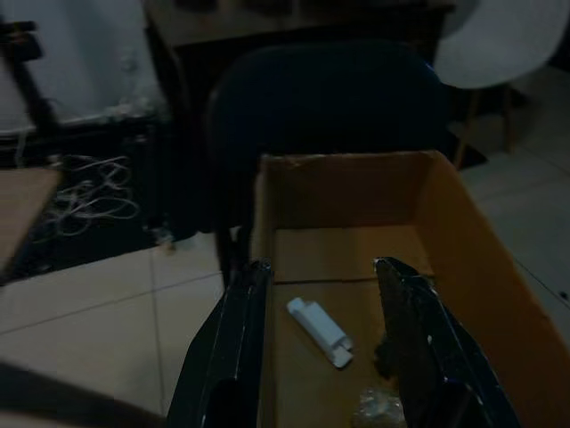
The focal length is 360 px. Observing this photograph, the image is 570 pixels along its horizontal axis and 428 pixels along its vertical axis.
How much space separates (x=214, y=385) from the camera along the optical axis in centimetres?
6.5

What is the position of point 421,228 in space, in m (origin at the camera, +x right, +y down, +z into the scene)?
(0.246, 0.027, 0.669)

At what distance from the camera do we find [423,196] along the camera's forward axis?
0.658 m

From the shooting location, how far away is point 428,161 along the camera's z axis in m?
0.622

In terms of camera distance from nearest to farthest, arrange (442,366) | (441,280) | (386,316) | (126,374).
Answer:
(442,366), (386,316), (441,280), (126,374)

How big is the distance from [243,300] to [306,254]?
0.588 m

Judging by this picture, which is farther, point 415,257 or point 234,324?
point 415,257

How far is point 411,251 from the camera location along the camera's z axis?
66.2cm

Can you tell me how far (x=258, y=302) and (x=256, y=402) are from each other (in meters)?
0.022

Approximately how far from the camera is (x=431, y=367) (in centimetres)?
7.2

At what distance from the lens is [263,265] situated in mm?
105

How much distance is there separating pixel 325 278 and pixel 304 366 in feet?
0.519

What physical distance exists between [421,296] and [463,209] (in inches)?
19.62

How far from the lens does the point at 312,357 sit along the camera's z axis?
0.530 metres

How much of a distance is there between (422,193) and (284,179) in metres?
0.252

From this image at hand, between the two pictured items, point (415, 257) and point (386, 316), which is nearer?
point (386, 316)

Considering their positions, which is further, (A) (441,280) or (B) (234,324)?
(A) (441,280)

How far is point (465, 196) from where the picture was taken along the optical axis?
0.526m

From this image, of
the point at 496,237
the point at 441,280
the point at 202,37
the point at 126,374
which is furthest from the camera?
the point at 126,374

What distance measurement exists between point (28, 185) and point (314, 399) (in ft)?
1.362

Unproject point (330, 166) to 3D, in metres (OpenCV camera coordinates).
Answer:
(0.073, -0.080, 0.620)

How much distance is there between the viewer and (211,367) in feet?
0.223

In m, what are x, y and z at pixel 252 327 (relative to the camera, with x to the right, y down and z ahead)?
(-0.008, 0.025, 0.080)
